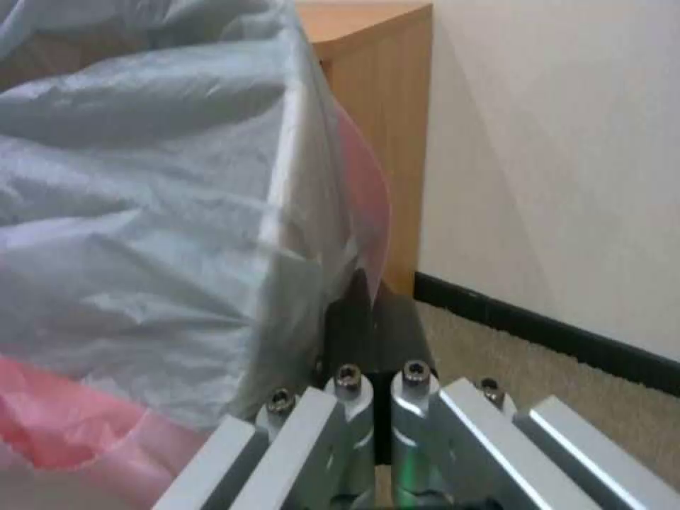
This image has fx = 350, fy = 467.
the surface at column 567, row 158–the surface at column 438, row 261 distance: 28.3 centimetres
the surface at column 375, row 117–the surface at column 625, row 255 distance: 48.0 centimetres
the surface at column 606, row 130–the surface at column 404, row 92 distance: 31.4 centimetres
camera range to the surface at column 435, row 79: 60.9 centimetres
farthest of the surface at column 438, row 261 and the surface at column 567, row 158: The surface at column 438, row 261
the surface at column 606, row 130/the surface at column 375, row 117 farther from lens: The surface at column 606, row 130
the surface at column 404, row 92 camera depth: 51.4 centimetres
